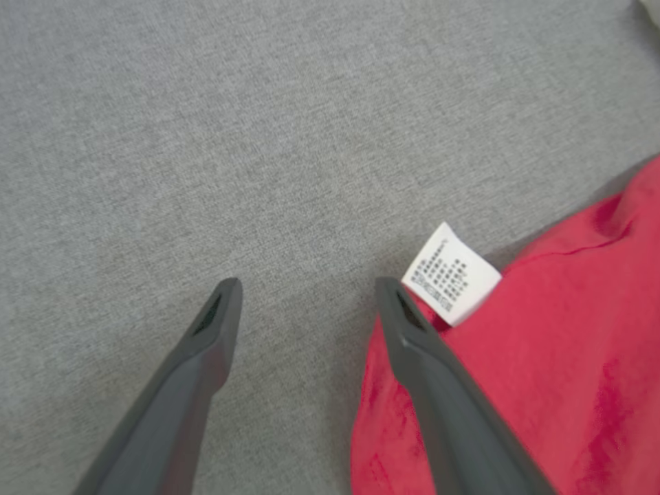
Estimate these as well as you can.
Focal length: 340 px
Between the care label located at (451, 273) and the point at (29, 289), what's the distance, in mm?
roughly 146mm
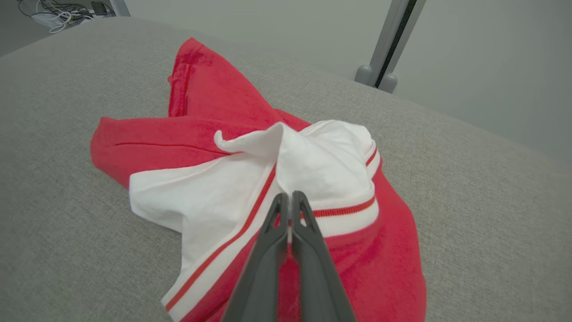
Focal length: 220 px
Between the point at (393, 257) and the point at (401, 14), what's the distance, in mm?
roughly 548mm
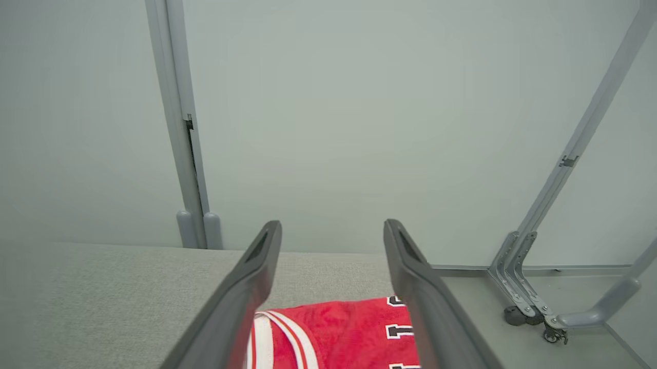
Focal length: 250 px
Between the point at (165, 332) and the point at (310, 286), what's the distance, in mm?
roughly 174mm
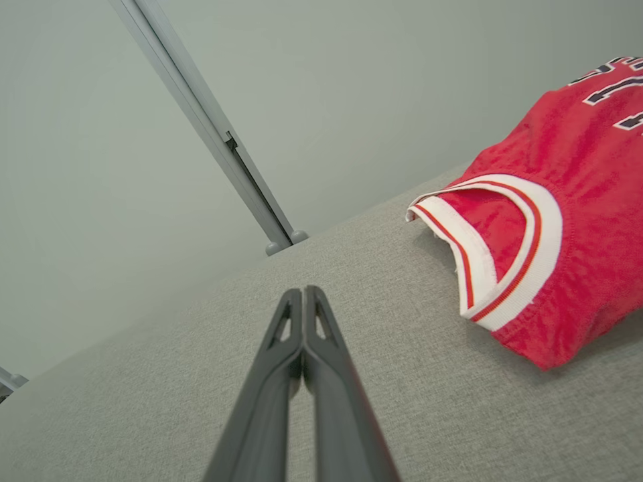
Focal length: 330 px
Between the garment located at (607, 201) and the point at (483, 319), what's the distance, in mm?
roughly 92mm
